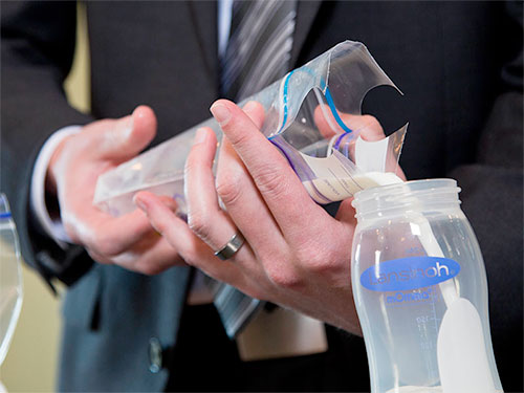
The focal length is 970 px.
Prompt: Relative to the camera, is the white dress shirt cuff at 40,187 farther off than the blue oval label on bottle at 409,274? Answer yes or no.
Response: yes

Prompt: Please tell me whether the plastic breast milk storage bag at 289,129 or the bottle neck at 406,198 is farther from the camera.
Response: the plastic breast milk storage bag

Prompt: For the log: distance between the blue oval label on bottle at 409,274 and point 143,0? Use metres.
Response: roughly 0.449 m

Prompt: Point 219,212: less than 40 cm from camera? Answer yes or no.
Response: no

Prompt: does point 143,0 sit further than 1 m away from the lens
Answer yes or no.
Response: no

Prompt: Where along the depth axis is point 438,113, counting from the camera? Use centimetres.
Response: roughly 71.4 cm

